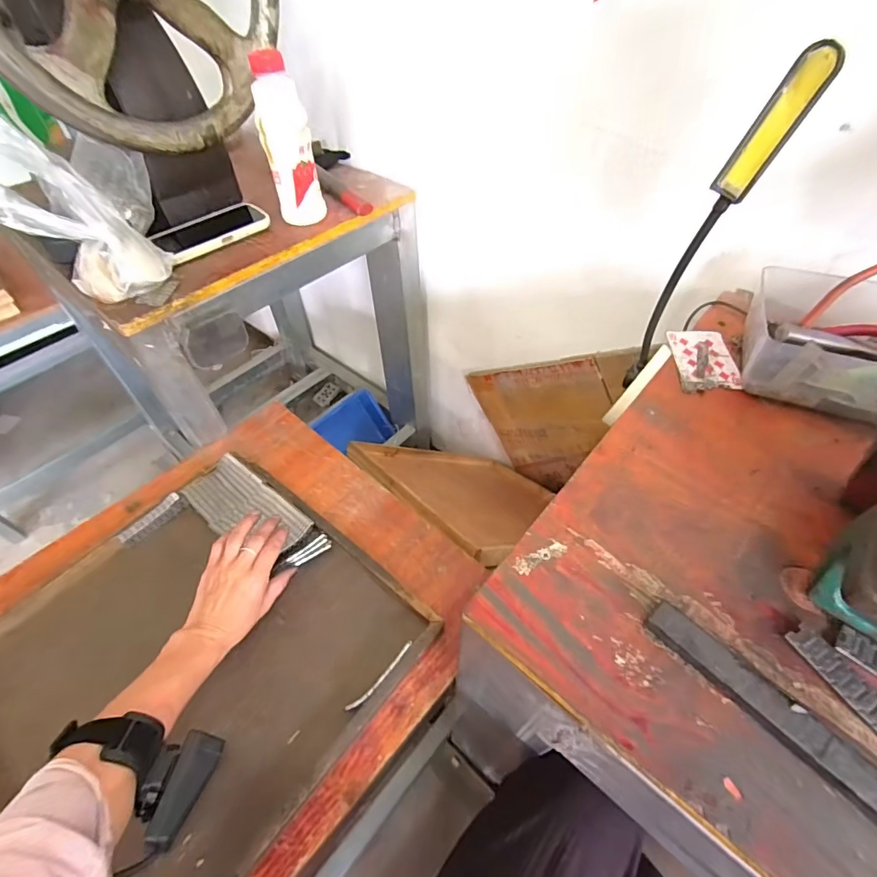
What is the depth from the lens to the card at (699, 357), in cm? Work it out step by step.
Opposite edges: (666, 333), (741, 389)
Physical size across the line of sight ≈ 9.4 cm
Apparent size = √((741 - 666)² + (389 - 333)²) = 94 px
Focal length ≈ 450 px
Distance = focal length × physical size / apparent size = 450 × 9.4 / 94 = 45.0 cm
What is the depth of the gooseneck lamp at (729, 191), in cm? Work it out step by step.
Opposite edges: (843, 48), (622, 385)
Physical size across the line of sight ≈ 32.5 cm
Apparent size = √((843 - 622)² + (385 - 48)²) = 403 px
Distance = focal length × physical size / apparent size = 450 × 32.5 / 403 = 36.3 cm
